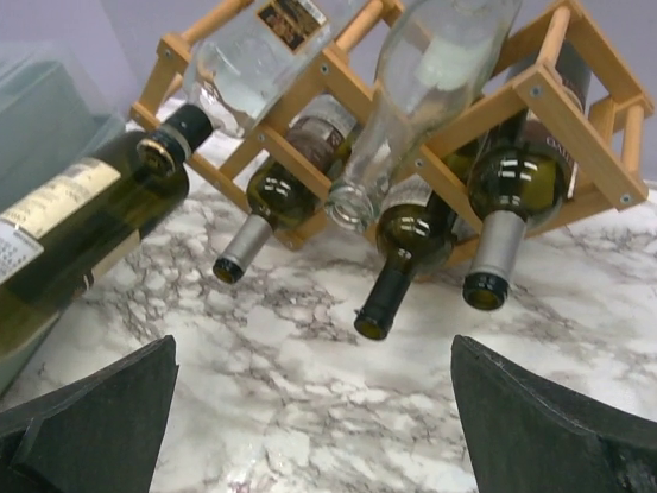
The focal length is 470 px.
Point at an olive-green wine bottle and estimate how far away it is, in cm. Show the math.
Location: (19, 270)
Opposite edges: (21, 199), (82, 291)
Size in the image = √((82 − 21)² + (291 − 199)²) = 110 px
Actual size ≈ 7.3 cm
Distance = focal length × actual size / size in the image = 470 × 7.3 / 110 = 31.2 cm
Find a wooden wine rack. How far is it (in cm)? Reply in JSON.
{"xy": [610, 183], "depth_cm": 32.2}
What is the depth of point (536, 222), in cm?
34.0
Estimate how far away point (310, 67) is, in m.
0.361
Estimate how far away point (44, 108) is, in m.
0.486
